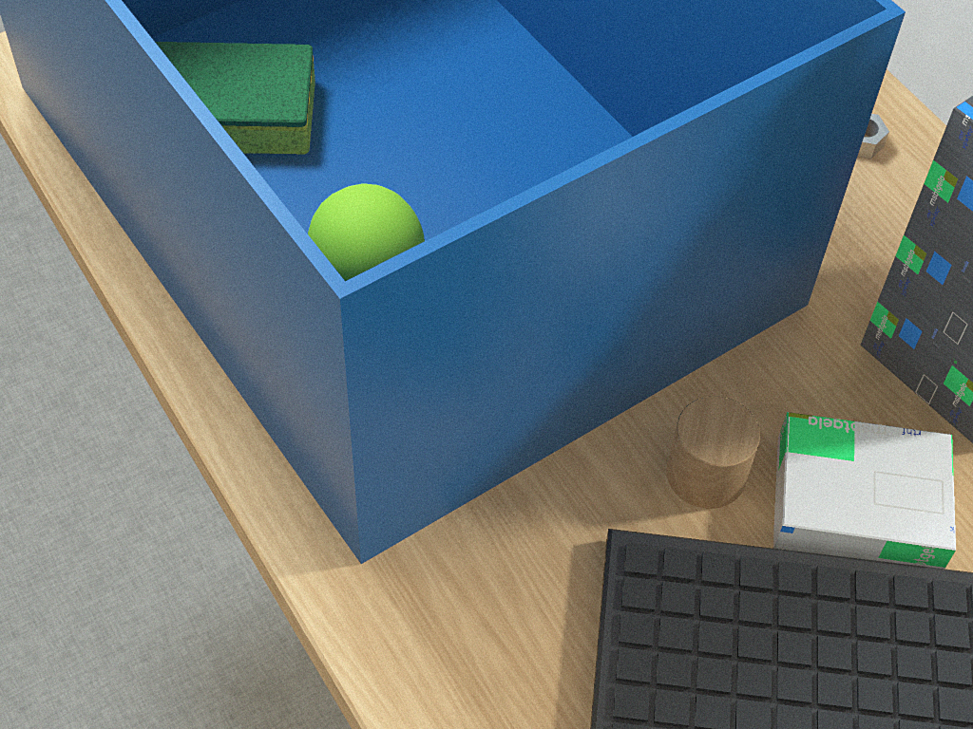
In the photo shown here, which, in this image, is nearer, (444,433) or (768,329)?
(444,433)

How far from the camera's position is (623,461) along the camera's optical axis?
810 mm

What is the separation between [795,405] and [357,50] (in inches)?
14.40

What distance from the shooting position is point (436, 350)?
66.3cm

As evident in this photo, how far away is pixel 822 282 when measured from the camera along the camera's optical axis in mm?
884

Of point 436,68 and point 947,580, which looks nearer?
point 947,580

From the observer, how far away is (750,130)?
27.07 inches

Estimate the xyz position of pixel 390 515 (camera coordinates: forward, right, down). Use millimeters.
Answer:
(751, -47, 74)

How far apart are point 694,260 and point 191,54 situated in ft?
1.186

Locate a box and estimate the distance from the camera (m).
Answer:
[865, 491], 0.773 m

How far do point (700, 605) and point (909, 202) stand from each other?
1.039 ft

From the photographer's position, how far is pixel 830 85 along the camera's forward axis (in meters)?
0.702

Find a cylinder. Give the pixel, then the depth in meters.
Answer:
(713, 452), 0.764 meters

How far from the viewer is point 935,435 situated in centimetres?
79.3

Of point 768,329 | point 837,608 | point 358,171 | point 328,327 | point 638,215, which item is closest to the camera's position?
point 328,327

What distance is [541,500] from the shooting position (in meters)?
0.795

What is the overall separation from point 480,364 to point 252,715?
78.9cm

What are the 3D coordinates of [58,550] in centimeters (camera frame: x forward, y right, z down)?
(147.6, -41.4, 17.9)

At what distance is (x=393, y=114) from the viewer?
947mm
